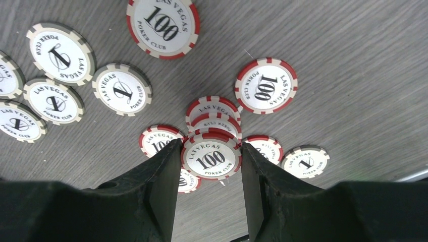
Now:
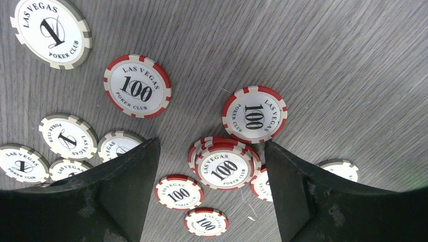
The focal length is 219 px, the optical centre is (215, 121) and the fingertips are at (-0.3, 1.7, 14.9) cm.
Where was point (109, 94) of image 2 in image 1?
[129, 20]
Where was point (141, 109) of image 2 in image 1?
[158, 48]
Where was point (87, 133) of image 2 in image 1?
[86, 56]
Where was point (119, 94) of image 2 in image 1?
[141, 23]
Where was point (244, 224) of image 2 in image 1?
[214, 187]
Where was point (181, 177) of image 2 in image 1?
[172, 129]
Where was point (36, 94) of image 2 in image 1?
out of view
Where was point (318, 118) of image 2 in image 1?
[317, 105]
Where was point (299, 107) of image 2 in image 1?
[306, 90]
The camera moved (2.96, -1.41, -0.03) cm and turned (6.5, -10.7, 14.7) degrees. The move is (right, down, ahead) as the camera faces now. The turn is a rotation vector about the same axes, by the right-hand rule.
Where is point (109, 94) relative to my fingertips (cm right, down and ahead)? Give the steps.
In image 1: (129, 20)
Lens distortion: small
Corrected for the turn = (129, 20) rotated by (-6.5, 10.7, -14.7) degrees = (158, 71)
Disparity in x = 158 - 109 = 49 px
Pixels from centre = 158 - 215 = -57 px
Depth = (focal length * move right - pixels from centre * move ahead) / disparity = (219 * 2.96 - (-57) * (-0.03)) / 49 = (648.24 - 1.71) / 49 = 646.53 / 49 = 13.2 cm
Right of the camera = (x - centre x) * depth / focal length = (109 - 215) * 13.2 / 219 = -6.4 cm
Down from the camera = (y - centre y) * depth / focal length = (94 - 121) * 13.2 / 219 = -1.6 cm
Offset = (right, down, depth) - fingertips = (-6.4, -1.6, 13.2) - (-0.3, 1.7, 14.9) = (-6.1, -3.3, -1.7) cm
Would closing now pinch that exact spot? no
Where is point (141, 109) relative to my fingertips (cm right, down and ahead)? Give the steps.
In image 1: (158, 48)
Lens distortion: small
Corrected for the turn = (158, 48) rotated by (-6.5, 10.7, -14.7) degrees = (188, 87)
Disparity in x = 188 - 141 = 47 px
Pixels from centre = 188 - 215 = -27 px
Depth = (focal length * move right - pixels from centre * move ahead) / disparity = (219 * 2.96 - (-27) * (-0.03)) / 47 = (648.24 - 0.81) / 47 = 647.43 / 47 = 13.8 cm
Right of the camera = (x - centre x) * depth / focal length = (141 - 215) * 13.8 / 219 = -4.7 cm
Down from the camera = (y - centre y) * depth / focal length = (109 - 121) * 13.8 / 219 = -0.8 cm
Offset = (right, down, depth) - fingertips = (-4.7, -0.8, 13.8) - (-0.3, 1.7, 14.9) = (-4.4, -2.5, -1.1) cm
Would closing now pinch that exact spot? no
